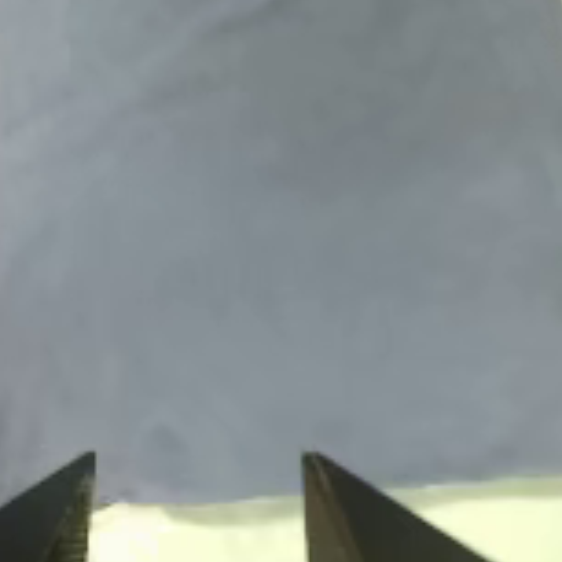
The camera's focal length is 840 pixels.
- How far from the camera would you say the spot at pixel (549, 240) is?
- about 25.0 centimeters
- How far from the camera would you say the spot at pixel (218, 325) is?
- about 32.5 centimeters
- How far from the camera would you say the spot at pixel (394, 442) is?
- about 29.5 centimeters
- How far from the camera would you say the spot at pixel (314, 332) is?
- about 30.1 centimeters
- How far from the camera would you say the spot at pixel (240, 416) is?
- about 33.0 centimeters
